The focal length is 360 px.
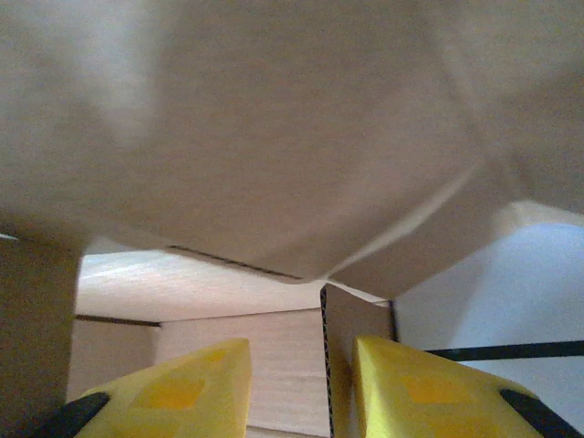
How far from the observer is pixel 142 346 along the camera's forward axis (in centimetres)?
20.1

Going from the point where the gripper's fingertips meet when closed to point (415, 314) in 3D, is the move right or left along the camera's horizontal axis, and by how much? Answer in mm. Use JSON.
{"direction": "right", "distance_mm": 42}

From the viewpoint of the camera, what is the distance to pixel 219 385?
0.067 meters

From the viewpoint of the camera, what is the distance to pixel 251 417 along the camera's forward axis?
6.17 inches

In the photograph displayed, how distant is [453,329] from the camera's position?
0.118m

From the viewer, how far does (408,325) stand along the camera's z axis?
0.128m

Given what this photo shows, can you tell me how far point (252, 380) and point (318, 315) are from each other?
45 mm

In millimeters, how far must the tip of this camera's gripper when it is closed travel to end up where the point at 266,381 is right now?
74

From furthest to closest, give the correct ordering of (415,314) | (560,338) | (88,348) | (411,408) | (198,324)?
(198,324)
(88,348)
(415,314)
(560,338)
(411,408)

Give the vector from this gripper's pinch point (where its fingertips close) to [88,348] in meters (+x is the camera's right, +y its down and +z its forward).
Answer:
(-0.100, 0.026, 0.079)

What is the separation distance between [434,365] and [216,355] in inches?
1.80

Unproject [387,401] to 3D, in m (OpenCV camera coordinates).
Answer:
(0.017, 0.031, 0.062)

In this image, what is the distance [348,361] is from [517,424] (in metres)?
0.044

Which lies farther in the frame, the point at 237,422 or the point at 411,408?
the point at 237,422

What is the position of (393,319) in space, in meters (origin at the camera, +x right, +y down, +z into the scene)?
(0.038, 0.036, 0.133)

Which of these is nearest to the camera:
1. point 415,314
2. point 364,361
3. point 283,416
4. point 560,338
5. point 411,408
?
point 411,408

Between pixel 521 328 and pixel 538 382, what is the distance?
0.048 feet

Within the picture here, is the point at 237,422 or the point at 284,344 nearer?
the point at 237,422

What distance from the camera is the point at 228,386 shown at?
7.0 cm

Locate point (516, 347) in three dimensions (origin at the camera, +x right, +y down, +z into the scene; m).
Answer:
(0.067, 0.037, 0.106)

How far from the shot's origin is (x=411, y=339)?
0.411ft

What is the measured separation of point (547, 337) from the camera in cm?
10.3

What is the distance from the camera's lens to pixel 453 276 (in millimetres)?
123

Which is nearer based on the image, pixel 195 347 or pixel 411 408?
pixel 411 408

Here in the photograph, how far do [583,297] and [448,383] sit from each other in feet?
0.202

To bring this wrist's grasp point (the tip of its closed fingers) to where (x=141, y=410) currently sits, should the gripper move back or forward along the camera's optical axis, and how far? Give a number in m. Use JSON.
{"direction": "back", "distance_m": 0.033}

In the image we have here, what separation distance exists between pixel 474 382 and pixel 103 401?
0.218 feet
